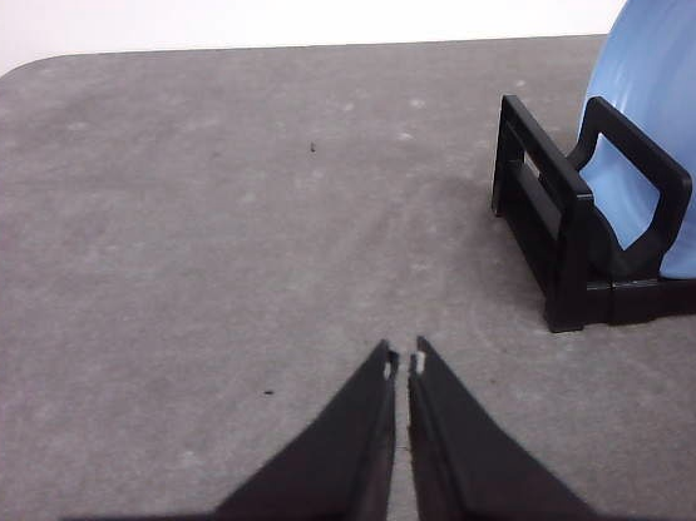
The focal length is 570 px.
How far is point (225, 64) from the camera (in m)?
0.657
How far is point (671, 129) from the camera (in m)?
0.336
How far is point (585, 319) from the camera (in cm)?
28.7
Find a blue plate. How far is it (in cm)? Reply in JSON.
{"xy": [691, 64], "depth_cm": 33.4}
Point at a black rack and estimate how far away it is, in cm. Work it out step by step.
Position in the image: (593, 282)
Edge pixels: (627, 119), (649, 319)
Size in pixels = √((649 − 627)² + (319 − 119)²) = 201 px
Real size ≈ 10.5 cm
Depth = focal length × real size / size in pixels = 570 × 10.5 / 201 = 29.8 cm
